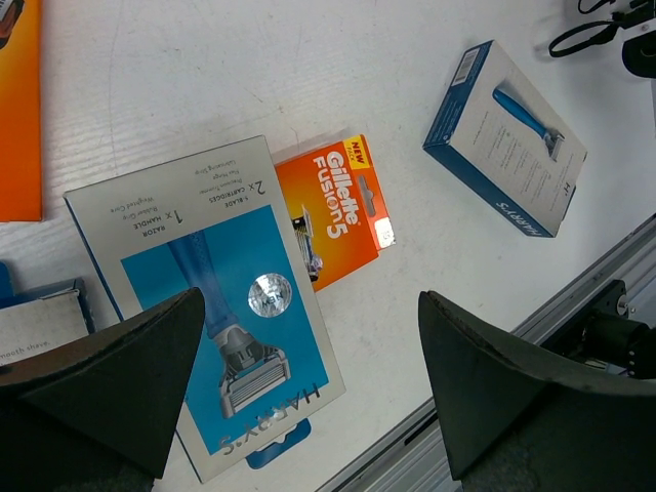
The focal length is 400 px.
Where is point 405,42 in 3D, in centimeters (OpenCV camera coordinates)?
(7.1, -18.5, 35.6)

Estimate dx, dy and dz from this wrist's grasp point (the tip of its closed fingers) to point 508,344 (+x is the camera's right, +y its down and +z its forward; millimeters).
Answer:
(47, 5, -57)

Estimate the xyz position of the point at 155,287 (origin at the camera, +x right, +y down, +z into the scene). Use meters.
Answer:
(-0.094, 0.020, 0.221)

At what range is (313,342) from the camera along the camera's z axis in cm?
27.3

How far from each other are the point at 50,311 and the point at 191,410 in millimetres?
96

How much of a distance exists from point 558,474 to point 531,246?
46.2 centimetres

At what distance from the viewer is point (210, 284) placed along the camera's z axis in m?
0.235

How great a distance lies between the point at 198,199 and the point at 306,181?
0.095 meters

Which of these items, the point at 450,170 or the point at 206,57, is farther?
the point at 450,170

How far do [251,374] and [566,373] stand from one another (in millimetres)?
210

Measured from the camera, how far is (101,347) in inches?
3.48

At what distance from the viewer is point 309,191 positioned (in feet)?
0.982

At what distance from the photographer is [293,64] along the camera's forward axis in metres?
0.308

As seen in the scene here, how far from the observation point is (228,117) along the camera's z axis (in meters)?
0.288

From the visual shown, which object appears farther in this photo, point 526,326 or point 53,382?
point 526,326

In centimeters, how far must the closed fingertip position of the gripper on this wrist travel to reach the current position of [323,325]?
13.0

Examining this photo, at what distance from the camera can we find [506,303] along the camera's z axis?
0.465 meters

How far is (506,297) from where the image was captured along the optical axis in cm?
46.4

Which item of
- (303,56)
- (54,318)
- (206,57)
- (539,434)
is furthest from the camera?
(303,56)

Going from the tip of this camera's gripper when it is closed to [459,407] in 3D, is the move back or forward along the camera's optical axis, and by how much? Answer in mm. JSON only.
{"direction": "back", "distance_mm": 44}

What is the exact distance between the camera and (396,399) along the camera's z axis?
39.7 centimetres

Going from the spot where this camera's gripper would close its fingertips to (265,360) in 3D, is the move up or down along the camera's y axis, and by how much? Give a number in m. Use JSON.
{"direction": "down", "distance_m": 0.053}

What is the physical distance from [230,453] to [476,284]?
0.992 feet

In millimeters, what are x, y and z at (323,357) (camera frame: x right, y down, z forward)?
(-2, 73, 278)

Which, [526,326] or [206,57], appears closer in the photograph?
[206,57]

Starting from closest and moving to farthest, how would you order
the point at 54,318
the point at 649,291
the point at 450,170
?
the point at 54,318 → the point at 450,170 → the point at 649,291

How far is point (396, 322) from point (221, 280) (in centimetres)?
20.2
